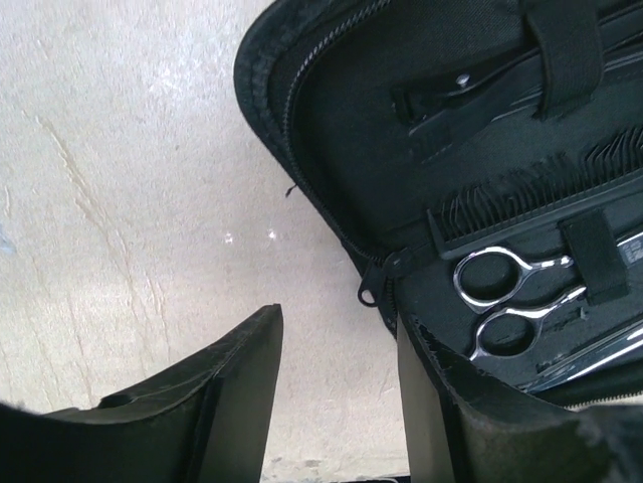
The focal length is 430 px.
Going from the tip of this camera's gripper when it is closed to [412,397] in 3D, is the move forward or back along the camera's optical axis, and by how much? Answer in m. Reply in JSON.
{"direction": "back", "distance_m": 0.047}

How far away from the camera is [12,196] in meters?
0.19

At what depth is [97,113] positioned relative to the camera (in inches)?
6.49

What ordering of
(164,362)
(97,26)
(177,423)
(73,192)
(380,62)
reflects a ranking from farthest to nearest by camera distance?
(164,362)
(73,192)
(97,26)
(380,62)
(177,423)

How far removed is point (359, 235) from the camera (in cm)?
15.7

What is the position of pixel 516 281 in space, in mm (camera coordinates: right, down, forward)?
(74, 15, 157)

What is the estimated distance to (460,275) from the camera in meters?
0.16

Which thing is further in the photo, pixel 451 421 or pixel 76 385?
pixel 76 385

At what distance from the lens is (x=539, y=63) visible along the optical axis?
0.405ft

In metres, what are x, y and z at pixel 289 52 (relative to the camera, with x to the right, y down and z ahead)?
(-0.009, -0.056, 0.129)

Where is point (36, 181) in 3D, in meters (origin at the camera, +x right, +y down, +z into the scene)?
(-0.113, -0.024, 0.181)

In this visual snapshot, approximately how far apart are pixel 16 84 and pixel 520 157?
17.9 cm

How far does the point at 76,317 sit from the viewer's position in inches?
8.30

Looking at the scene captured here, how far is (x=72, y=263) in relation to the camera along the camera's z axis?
0.20 m

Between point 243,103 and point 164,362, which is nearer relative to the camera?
point 243,103

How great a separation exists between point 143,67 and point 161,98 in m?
0.01

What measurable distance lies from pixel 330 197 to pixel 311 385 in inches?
4.15

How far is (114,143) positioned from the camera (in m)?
0.17

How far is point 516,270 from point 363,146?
0.07 metres

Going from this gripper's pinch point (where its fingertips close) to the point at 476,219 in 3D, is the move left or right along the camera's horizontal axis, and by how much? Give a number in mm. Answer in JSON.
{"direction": "right", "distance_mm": 49}

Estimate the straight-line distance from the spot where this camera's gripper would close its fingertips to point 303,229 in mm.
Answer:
42

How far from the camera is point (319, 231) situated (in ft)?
0.57

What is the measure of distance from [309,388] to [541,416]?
0.16 metres

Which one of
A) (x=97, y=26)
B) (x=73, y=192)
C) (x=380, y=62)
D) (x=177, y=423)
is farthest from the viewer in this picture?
(x=73, y=192)

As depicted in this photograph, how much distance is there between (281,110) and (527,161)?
0.269 feet

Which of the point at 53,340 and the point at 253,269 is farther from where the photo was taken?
the point at 53,340

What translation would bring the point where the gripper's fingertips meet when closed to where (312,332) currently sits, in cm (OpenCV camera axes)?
(-0.9, 1.5, 4.8)
